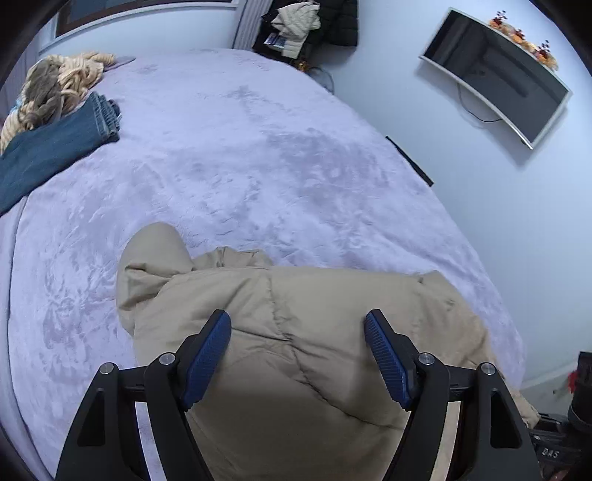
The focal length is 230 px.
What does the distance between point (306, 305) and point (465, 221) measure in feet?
4.196

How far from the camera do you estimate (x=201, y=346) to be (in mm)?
80

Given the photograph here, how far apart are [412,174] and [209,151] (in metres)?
0.472

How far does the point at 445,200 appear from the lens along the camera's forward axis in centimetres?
108.0

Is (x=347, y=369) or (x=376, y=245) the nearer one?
(x=347, y=369)

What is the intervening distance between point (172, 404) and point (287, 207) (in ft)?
1.025

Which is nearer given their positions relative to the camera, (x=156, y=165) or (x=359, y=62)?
(x=156, y=165)

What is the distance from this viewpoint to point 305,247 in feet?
1.029

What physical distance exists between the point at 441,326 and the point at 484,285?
0.384m

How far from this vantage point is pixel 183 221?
0.269 meters

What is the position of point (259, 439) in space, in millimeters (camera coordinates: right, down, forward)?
(-20, 97, 88)

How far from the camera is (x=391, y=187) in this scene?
1.469 ft

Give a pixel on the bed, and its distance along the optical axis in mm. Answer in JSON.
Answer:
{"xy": [258, 148], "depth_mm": 396}

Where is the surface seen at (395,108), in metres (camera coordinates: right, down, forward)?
(0.599, -0.889, 1.115)

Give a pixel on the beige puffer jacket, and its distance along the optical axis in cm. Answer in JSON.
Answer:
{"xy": [303, 333], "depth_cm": 11.8}

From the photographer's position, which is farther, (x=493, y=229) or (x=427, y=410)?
(x=493, y=229)

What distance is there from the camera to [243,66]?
67.9 cm

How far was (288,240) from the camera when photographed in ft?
1.016

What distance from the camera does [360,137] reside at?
1.721 ft
